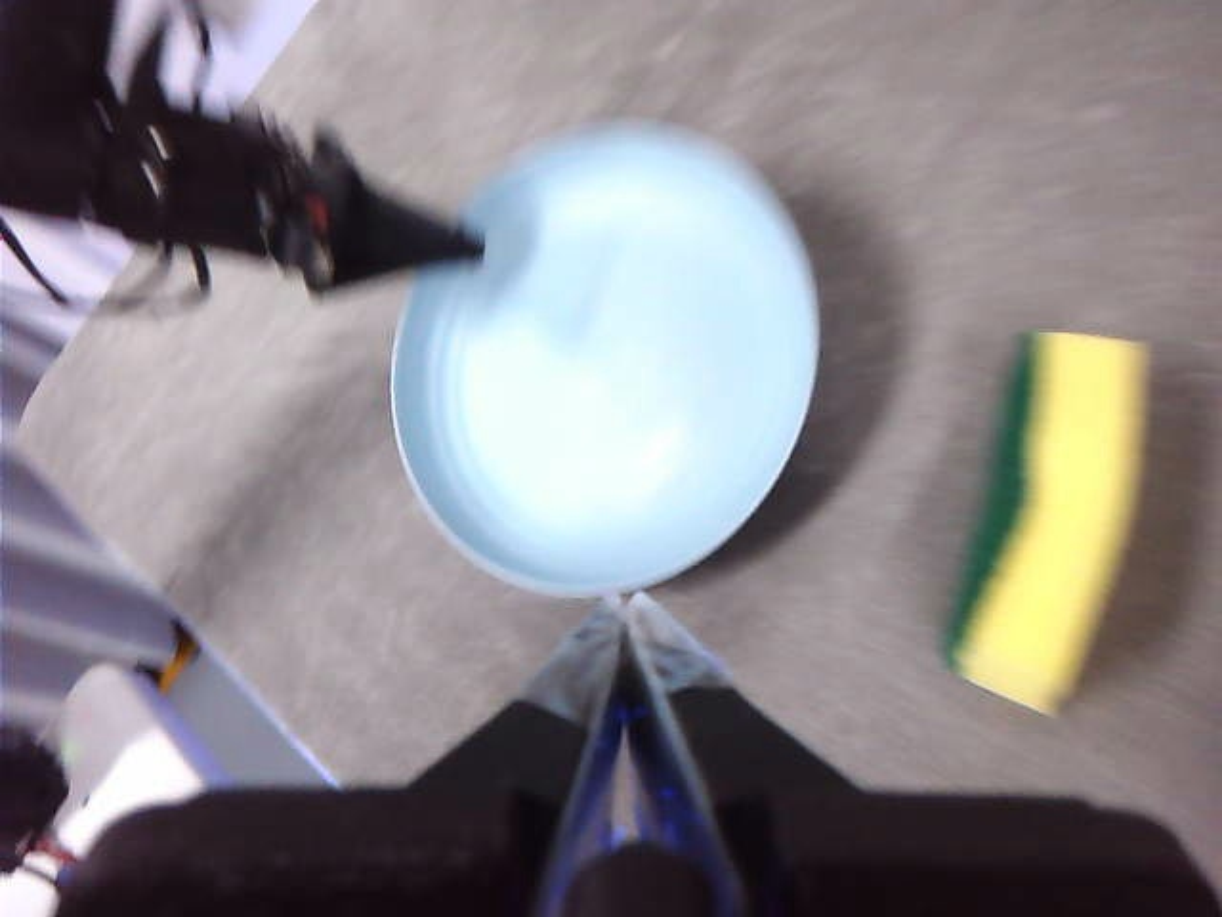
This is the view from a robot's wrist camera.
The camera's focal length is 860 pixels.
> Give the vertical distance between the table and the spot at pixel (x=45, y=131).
22 cm
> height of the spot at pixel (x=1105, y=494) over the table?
6 cm
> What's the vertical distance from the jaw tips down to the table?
19 cm
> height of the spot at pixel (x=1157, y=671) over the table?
0 cm
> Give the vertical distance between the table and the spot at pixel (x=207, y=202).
17 cm
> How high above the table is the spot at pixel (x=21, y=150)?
22 cm
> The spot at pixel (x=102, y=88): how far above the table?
21 cm
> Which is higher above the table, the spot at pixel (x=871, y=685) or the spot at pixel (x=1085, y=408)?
the spot at pixel (x=1085, y=408)
